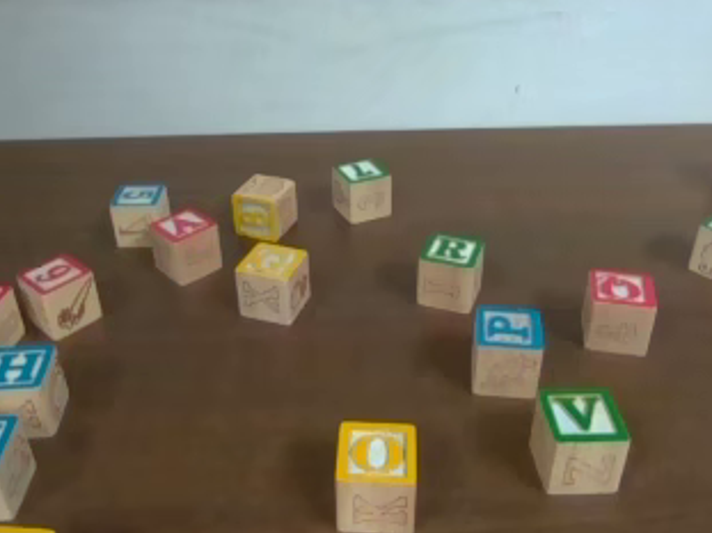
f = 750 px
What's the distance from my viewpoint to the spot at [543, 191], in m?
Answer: Depth: 0.536 metres.
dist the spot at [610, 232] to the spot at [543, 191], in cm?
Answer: Estimated: 6.7 centimetres.
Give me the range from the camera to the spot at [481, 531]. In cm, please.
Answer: About 29.6 centimetres.
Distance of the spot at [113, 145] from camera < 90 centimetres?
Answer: Yes
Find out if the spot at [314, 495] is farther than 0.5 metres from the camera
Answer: No
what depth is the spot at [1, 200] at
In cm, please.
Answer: Maybe 53.4 centimetres.
